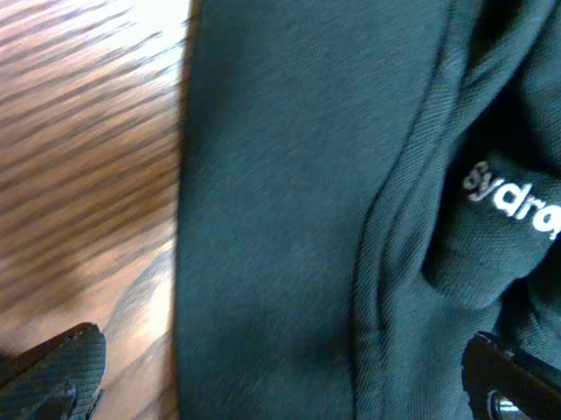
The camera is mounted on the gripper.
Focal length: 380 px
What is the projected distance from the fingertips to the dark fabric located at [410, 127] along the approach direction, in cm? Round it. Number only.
4
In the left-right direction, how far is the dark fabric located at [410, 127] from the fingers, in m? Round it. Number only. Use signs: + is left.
-0.04
